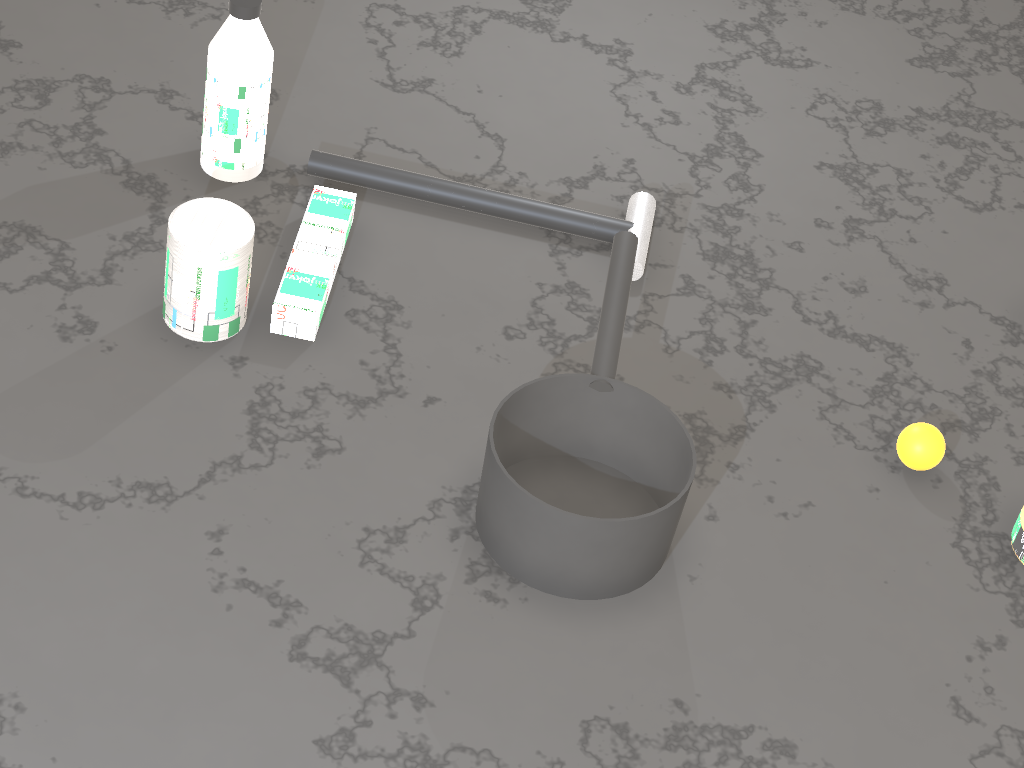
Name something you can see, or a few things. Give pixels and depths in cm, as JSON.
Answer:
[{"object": "pot", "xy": [585, 470], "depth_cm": 182.8}, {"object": "hammer", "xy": [492, 201], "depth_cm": 205.7}]

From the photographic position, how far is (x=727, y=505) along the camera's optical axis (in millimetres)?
1830

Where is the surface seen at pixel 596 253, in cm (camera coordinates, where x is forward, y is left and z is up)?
(205.9, -8.2, 12.6)

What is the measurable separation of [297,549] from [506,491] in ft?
0.581

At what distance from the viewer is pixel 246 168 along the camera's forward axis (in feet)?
6.711

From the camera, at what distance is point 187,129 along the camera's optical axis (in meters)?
2.102

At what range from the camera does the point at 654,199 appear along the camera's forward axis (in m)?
2.102

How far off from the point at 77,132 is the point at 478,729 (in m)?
0.791

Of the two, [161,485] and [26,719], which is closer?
[26,719]

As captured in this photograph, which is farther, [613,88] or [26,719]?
[613,88]

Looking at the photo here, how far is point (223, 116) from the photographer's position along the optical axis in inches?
78.80

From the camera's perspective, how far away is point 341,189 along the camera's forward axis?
6.791 ft

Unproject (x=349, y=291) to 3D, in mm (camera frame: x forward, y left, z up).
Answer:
(1960, 149, 85)

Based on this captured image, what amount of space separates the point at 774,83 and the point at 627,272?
21.94 inches

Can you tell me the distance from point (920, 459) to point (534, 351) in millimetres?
358

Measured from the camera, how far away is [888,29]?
2.450 meters

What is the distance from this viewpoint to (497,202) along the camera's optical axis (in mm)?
2057

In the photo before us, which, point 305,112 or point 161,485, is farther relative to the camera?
point 305,112
